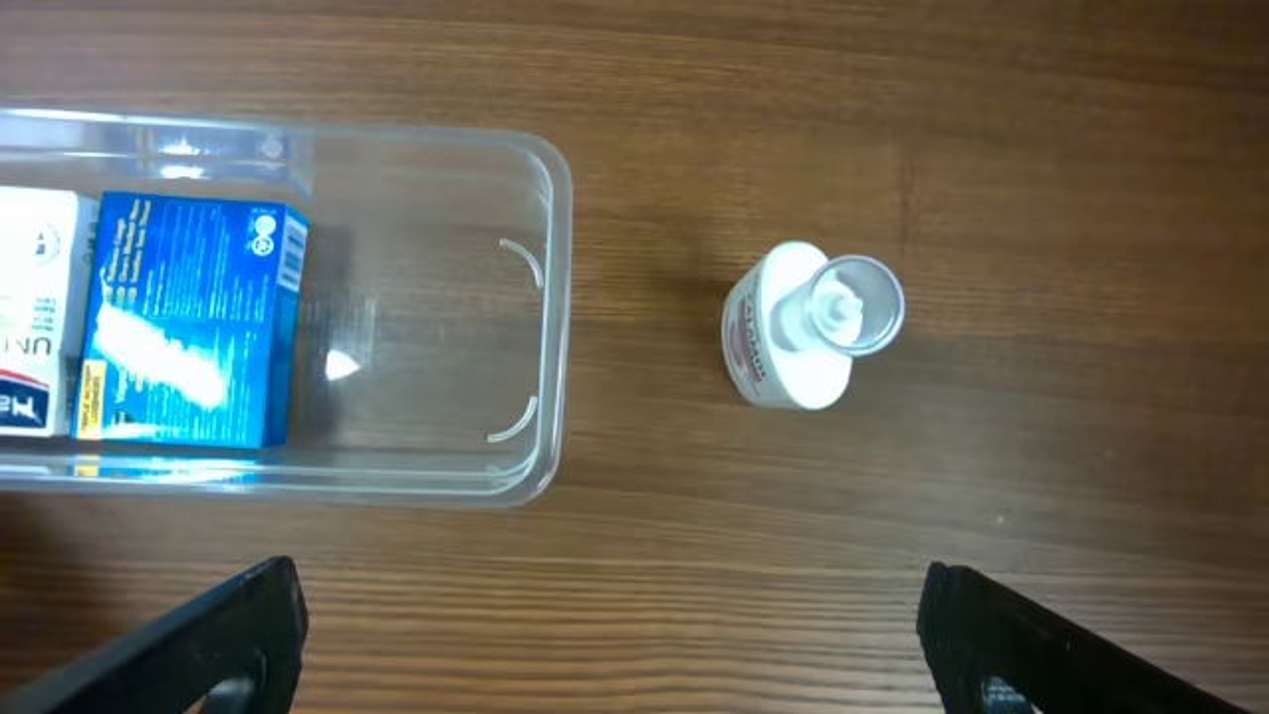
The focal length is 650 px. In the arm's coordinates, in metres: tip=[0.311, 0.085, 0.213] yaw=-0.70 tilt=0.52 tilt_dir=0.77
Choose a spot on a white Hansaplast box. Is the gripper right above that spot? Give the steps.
White Hansaplast box: at (46, 217)
Spot straight below the gripper: (603, 463)
Error right in the image ≈ -0.242 m
Error up in the image ≈ 0.107 m
Image right, in the arm's axes = (cos(yaw), sin(yaw)) = (cos(-0.70), sin(-0.70)) = (0.765, -0.644)
Image up, in the arm's axes = (-sin(yaw), cos(yaw)) = (0.644, 0.765)
Move = error right × image right + error up × image up = -0.242 × (0.765, -0.644) + 0.107 × (0.644, 0.765) = (-0.116, 0.238) m
New position = tip + move = (0.311, 0.085) + (-0.116, 0.238) = (0.195, 0.323) m
Length of the move = √((-0.116)² + 0.238²) = 0.265 m
Lined up (within 0.02 m)? 0.265 ≥ 0.02, so no
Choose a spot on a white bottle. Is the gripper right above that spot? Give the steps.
White bottle: at (813, 314)
Spot straight below the gripper: (603, 463)
Error right in the image ≈ 0.062 m
Error up in the image ≈ 0.056 m
Image right, in the arm's axes = (cos(yaw), sin(yaw)) = (cos(-0.70), sin(-0.70)) = (0.765, -0.644)
Image up, in the arm's axes = (-sin(yaw), cos(yaw)) = (0.644, 0.765)
Move = error right × image right + error up × image up = 0.062 × (0.765, -0.644) + 0.056 × (0.644, 0.765) = (0.083, 0.003) m
New position = tip + move = (0.311, 0.085) + (0.083, 0.003) = (0.394, 0.088) m
Length of the move = √(0.083² + 0.003²) = 0.083 m
Lined up (within 0.02 m)? 0.083 ≥ 0.02, so no
